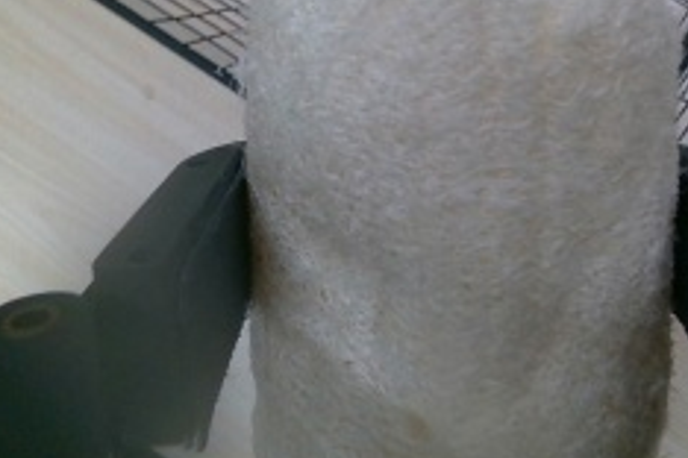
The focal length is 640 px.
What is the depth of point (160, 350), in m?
0.067
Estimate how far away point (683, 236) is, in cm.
8.7
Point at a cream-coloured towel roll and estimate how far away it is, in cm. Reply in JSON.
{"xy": [463, 83], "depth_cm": 7.1}
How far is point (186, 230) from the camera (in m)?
0.074
